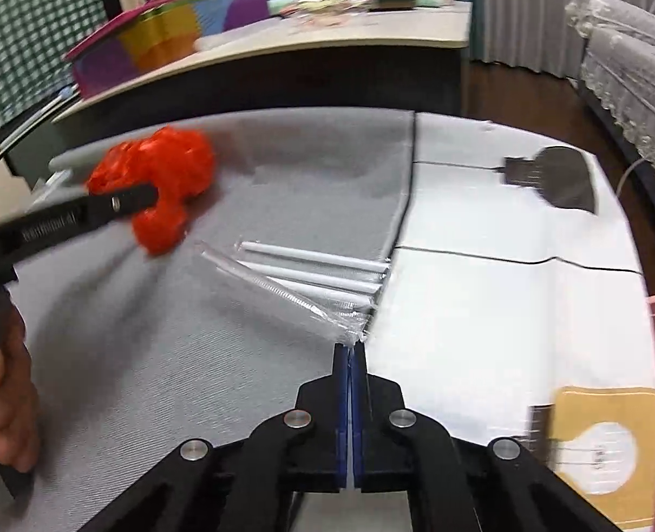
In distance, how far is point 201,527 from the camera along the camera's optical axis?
0.05 m

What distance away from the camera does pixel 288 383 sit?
0.14 m

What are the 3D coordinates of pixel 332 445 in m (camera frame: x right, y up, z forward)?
(0.001, -0.044, 0.072)

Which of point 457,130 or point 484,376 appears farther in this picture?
point 457,130

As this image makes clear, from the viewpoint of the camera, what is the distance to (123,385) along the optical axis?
0.15m

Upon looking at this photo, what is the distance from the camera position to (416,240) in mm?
178

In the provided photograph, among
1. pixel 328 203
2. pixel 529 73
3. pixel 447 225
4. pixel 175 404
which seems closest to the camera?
pixel 175 404

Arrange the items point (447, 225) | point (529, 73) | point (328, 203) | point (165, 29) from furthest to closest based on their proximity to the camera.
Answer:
point (529, 73) > point (165, 29) > point (328, 203) > point (447, 225)

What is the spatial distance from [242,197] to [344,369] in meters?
0.17

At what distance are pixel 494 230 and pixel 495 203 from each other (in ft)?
0.07

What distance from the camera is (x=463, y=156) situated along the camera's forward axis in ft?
0.63

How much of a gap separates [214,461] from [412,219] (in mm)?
163

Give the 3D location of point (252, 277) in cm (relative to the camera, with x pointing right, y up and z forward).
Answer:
(-4.0, -0.6, 17.4)

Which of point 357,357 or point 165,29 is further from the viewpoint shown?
point 165,29

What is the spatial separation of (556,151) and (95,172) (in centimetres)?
37.2

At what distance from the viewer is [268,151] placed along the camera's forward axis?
0.794 feet

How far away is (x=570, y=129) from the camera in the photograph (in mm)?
899

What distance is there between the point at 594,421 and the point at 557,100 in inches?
63.54

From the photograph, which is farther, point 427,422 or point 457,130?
point 457,130

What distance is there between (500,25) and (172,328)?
2111 mm

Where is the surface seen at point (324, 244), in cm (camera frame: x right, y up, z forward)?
(-0.2, 1.2, 19.0)

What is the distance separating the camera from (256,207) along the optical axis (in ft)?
0.75

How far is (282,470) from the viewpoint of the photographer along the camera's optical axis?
6.2 cm
